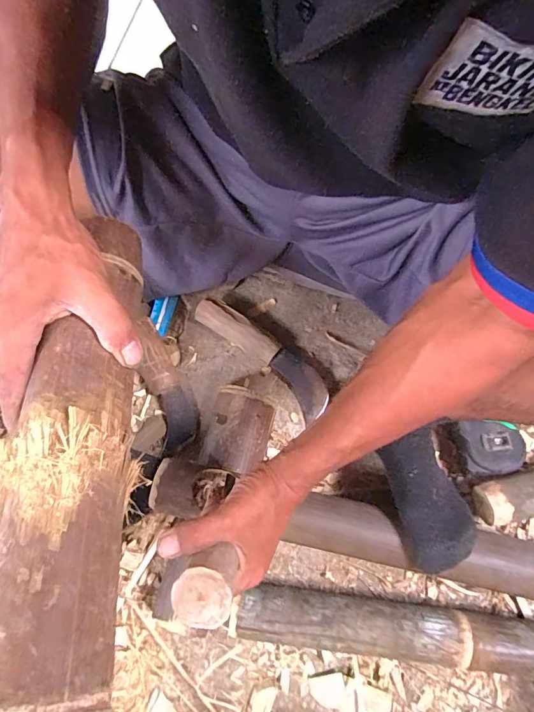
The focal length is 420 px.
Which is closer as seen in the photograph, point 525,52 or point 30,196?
point 525,52

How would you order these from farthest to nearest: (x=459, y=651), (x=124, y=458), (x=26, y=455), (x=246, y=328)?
(x=246, y=328), (x=459, y=651), (x=124, y=458), (x=26, y=455)

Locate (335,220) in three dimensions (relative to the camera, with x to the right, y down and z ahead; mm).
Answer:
(63, -125, 388)

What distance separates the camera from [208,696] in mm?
480

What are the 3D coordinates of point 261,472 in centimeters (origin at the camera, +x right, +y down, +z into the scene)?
(-0.5, 10.1, 36.3)

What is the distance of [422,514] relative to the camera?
458 mm

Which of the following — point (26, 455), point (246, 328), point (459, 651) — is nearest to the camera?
point (26, 455)

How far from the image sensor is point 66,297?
0.911 feet

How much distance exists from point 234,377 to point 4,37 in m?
0.424

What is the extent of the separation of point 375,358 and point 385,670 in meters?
0.389

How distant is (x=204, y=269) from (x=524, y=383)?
0.362 metres

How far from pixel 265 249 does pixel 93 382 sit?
10.16 inches

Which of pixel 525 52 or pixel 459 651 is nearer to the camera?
pixel 525 52

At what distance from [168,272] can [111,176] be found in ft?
0.472

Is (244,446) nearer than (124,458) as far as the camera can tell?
No

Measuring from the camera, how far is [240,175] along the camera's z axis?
392 millimetres

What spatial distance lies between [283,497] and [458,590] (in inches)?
12.40

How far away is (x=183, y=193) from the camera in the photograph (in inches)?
16.65

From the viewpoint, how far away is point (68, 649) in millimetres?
190

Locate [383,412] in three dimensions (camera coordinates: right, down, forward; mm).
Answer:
(91, 44, 331)

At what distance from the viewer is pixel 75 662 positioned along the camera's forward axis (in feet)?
0.623

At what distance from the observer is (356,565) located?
1.726ft

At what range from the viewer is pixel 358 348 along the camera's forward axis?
61.7 centimetres
